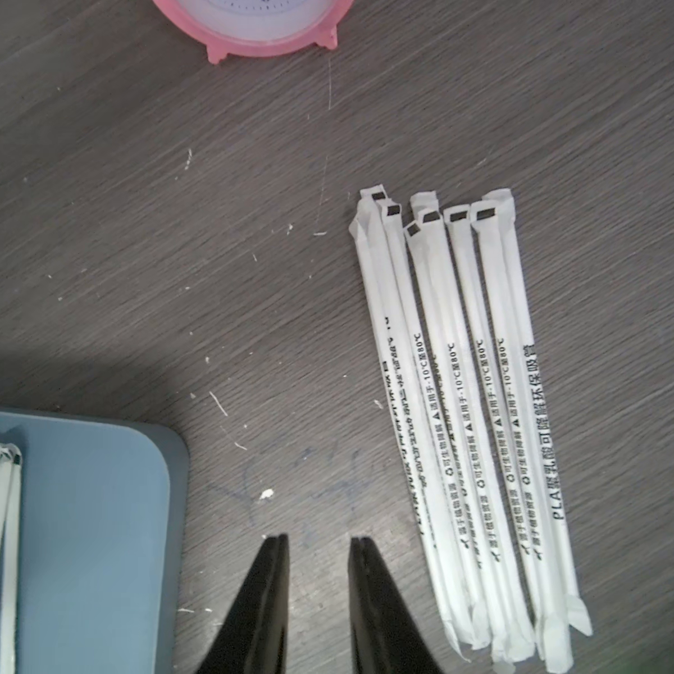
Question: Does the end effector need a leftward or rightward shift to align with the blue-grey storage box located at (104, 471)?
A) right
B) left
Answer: B

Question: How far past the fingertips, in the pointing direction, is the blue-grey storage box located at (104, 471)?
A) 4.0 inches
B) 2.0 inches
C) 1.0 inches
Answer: A

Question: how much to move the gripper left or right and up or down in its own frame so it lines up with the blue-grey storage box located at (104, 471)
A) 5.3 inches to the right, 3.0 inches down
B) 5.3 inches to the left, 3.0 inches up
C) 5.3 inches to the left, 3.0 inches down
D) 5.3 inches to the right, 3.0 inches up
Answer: C

